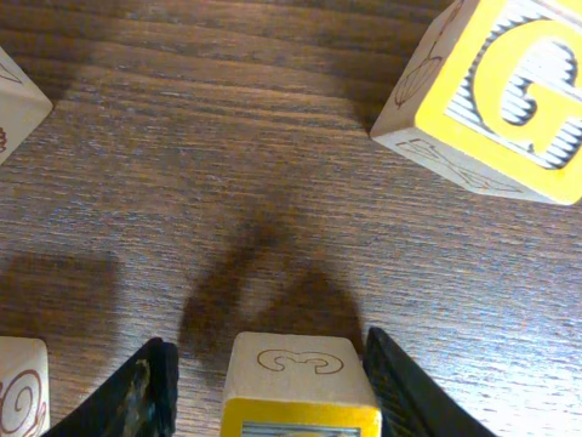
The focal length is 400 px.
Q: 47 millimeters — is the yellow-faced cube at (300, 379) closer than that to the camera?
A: No.
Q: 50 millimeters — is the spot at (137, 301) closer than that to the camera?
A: No.
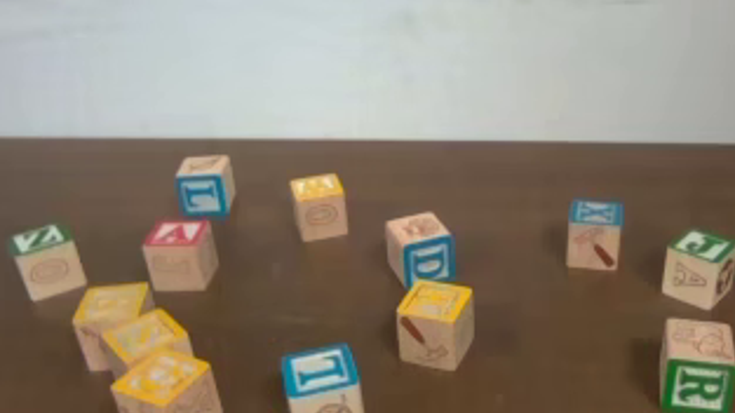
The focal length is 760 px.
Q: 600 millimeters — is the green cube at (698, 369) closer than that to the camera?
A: Yes.
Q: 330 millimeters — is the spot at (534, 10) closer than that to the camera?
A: No.
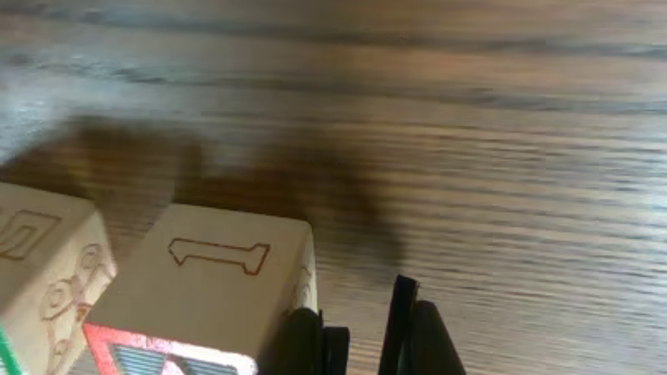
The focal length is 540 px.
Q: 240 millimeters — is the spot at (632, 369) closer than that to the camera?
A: Yes.
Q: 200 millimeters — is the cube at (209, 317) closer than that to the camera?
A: Yes.
